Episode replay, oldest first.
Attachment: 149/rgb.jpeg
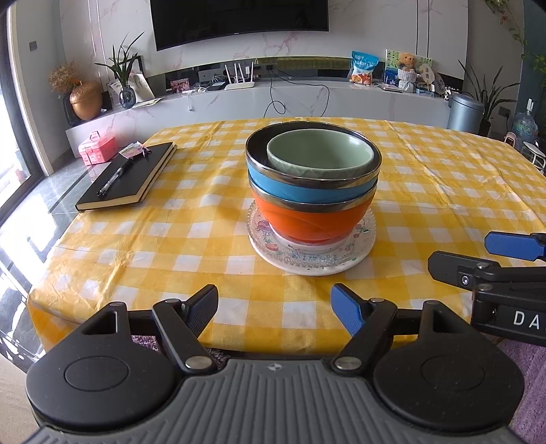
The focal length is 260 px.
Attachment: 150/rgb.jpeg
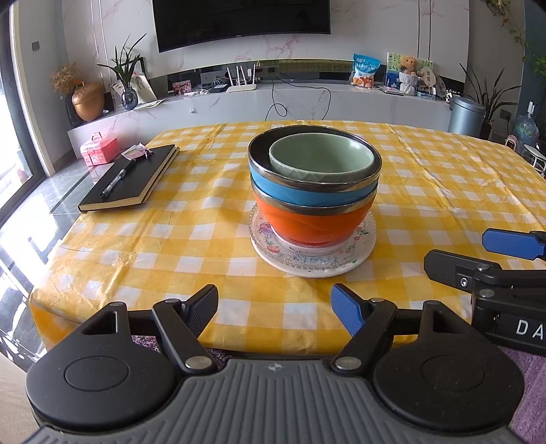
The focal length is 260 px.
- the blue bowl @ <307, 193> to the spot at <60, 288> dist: 32.7 cm
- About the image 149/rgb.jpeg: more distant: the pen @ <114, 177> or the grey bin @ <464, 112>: the grey bin
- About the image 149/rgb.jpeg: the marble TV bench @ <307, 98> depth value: 142.3 cm
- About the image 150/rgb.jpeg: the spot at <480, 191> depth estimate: 35.2 cm
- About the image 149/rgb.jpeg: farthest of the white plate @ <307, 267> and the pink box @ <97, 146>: the pink box
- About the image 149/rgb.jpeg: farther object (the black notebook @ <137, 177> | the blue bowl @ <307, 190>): the black notebook
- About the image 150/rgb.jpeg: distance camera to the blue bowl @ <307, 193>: 19.0 cm
